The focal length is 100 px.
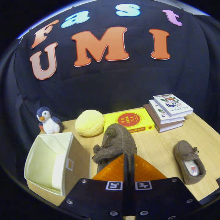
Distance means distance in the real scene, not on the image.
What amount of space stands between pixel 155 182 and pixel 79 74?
70.2cm

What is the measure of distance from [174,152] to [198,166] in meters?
0.141

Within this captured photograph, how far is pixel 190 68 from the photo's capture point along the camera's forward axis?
551 millimetres

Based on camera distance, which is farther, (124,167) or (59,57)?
(59,57)

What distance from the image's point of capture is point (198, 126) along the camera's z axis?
0.394 metres

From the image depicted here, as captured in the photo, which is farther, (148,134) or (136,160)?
(148,134)

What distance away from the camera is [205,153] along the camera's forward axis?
0.792 feet

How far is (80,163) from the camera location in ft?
0.945

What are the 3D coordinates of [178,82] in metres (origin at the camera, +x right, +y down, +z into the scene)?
(0.533, -0.268, 0.631)

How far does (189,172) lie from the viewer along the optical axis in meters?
0.168

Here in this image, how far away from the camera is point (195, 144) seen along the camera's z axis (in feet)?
1.013

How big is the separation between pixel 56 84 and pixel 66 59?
0.715ft

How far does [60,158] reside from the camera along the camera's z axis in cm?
38.9

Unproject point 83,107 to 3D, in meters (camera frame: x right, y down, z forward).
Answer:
(-0.202, -0.026, 0.754)

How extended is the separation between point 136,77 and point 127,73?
70 mm

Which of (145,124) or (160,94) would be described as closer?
(145,124)

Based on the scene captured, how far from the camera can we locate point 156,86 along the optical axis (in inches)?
25.91

